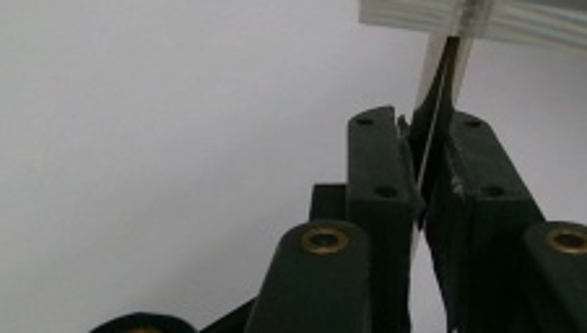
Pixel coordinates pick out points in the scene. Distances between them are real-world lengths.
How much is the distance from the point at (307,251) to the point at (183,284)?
approx 9.3 centimeters

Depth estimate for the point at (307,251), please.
That's 7.1 centimeters.

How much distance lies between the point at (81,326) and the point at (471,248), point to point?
Roughly 11.0 centimeters.

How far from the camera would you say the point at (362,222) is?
About 8.0 centimeters.

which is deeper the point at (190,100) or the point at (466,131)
The point at (190,100) lies farther out.

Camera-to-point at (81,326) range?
I'd say 15.1 centimeters.

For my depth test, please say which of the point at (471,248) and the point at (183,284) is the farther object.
It's the point at (183,284).

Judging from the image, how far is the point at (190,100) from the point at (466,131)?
About 10.9 centimeters, straight-line.

